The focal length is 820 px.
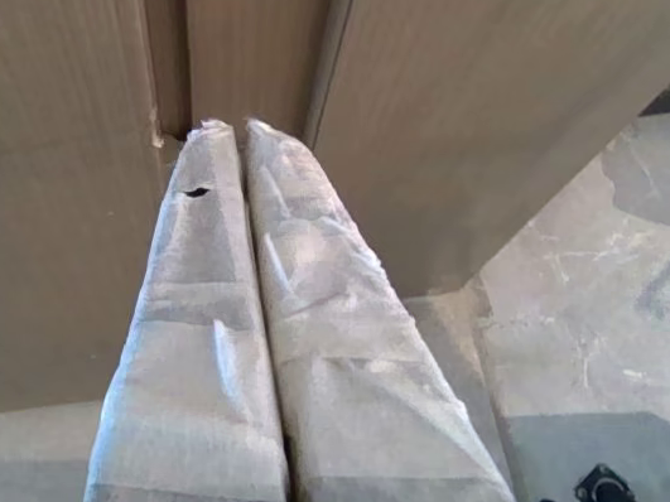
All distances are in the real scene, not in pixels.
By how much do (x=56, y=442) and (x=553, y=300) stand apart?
458 millimetres

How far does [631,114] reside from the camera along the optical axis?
0.47 meters

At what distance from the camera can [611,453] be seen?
0.77 meters

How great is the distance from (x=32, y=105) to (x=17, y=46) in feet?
0.10

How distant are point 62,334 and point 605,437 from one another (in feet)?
1.60

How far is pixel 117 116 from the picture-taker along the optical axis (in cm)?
26.2

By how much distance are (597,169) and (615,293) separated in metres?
0.12

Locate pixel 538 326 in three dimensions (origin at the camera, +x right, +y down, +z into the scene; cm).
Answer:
(17.3, 6.5, 79.2)

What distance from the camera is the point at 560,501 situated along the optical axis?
0.74m

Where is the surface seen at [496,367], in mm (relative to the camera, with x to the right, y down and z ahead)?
(134, 101, 773)

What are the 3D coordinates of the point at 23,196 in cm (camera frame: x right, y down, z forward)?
(-11.7, -2.0, 29.6)

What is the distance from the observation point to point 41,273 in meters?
0.38

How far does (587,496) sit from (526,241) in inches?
10.31

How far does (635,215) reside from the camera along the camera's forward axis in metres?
0.84

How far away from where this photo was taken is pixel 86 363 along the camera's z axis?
57.4 centimetres

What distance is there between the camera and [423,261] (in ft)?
2.20

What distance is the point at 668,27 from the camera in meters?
0.39
